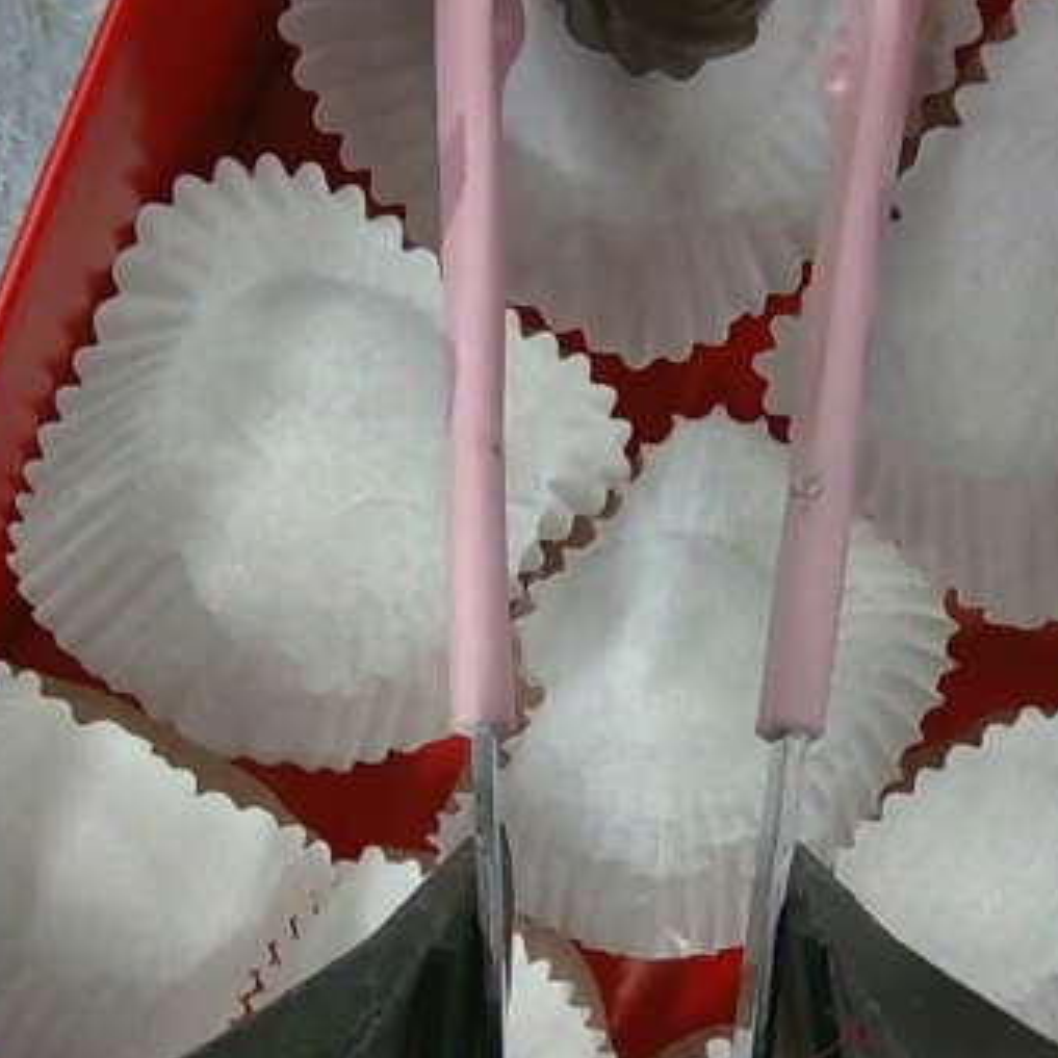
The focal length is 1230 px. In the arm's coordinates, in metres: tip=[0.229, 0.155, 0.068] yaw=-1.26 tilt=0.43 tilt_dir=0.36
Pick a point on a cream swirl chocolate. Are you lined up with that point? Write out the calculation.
Cream swirl chocolate: pixel (666, 4)
Going straight down, the gripper lands at: (644, 679)
Offset right in the image ≈ 0.004 m
Offset up in the image ≈ 0.095 m
Image right, in the arm's axes = (cos(yaw), sin(yaw)) = (cos(-1.26), sin(-1.26)) = (0.306, -0.952)
Image up, in the arm's axes = (-sin(yaw), cos(yaw)) = (0.952, 0.306)
Move = offset right × image right + offset up × image up = 0.004 × (0.306, -0.952) + 0.095 × (0.952, 0.306) = (0.092, 0.025) m
New position = tip + move = (0.229, 0.155) + (0.092, 0.025) = (0.321, 0.180) m
Distance to move = √(0.092² + 0.025²) = 0.095 m
Lined up (within 0.02 m)? 0.095 ≥ 0.02, so no
